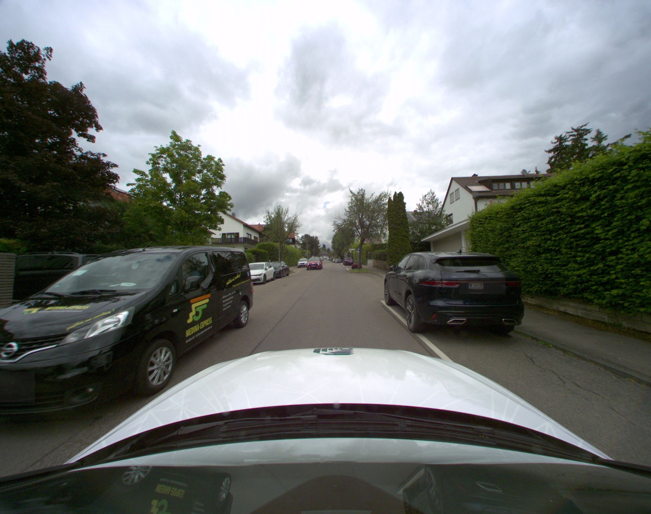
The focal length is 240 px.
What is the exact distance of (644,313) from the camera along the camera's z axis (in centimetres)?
421

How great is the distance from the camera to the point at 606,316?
4.98m

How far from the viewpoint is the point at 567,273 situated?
5189 millimetres

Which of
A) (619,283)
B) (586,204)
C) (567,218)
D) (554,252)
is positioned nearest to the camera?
(619,283)

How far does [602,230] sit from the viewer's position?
450 centimetres

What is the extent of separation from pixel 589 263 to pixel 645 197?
1.53m

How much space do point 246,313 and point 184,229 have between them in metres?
13.9

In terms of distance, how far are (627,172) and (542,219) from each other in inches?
70.0

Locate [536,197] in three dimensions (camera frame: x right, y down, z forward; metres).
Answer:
(4.95, -1.38, 5.84)

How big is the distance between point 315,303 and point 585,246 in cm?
680

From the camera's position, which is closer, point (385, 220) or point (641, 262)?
point (641, 262)

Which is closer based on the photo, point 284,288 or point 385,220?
point 284,288

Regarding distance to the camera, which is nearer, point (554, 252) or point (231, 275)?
point (231, 275)

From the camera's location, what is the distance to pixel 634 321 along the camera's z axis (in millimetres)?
4526

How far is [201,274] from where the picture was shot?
15.6ft

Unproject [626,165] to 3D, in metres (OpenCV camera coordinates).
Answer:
(4.76, -1.44, 3.92)

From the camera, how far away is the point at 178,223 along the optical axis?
16.9 meters

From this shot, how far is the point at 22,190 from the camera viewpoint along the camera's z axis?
1088 centimetres

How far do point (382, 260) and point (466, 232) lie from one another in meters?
20.8

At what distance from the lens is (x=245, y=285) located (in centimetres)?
574

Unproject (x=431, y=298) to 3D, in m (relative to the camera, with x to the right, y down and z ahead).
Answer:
(1.79, 0.75, 4.32)

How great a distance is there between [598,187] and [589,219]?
0.62 metres

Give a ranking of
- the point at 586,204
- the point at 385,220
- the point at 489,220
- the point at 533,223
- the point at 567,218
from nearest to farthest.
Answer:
the point at 586,204
the point at 567,218
the point at 533,223
the point at 489,220
the point at 385,220
